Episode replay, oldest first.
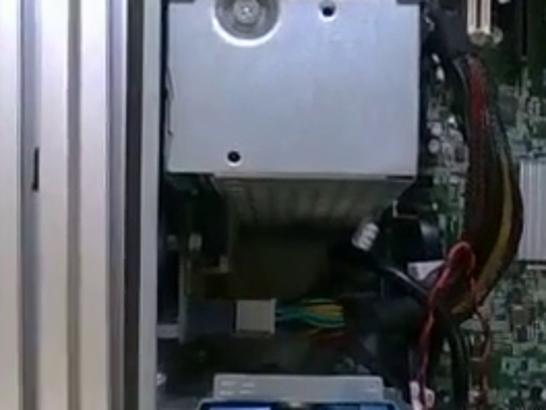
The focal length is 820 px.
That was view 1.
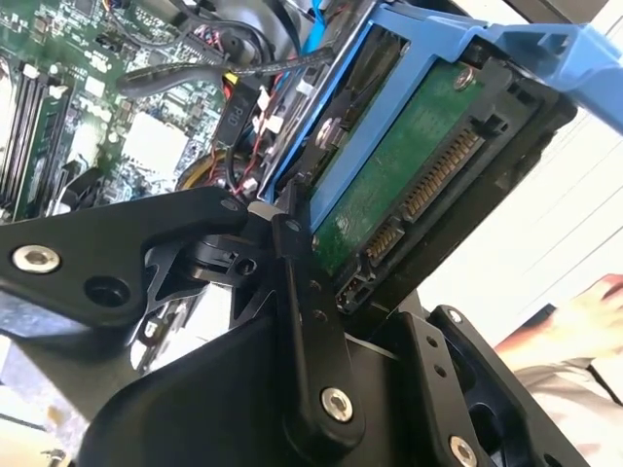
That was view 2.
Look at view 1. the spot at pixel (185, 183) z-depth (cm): 22.1
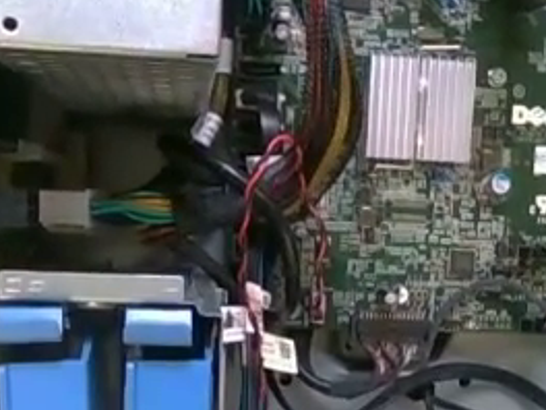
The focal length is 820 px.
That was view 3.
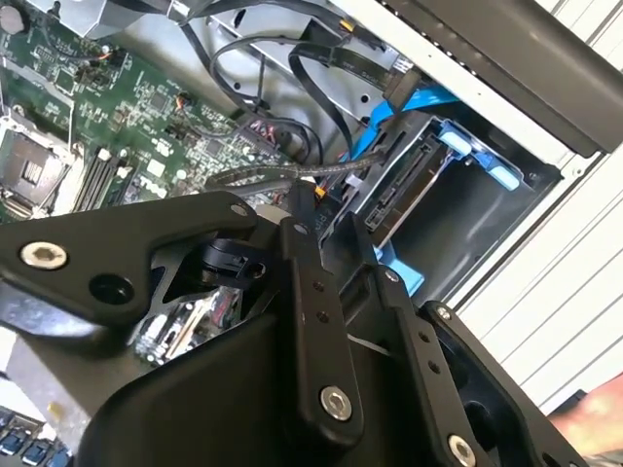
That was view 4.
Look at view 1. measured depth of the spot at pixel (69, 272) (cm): 36.5
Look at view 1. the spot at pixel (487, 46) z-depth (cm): 35.6
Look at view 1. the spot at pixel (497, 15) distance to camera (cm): 35.6
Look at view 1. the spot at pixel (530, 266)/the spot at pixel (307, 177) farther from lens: spot at pixel (530, 266)
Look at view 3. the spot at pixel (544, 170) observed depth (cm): 35.2
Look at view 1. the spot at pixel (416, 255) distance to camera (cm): 32.2
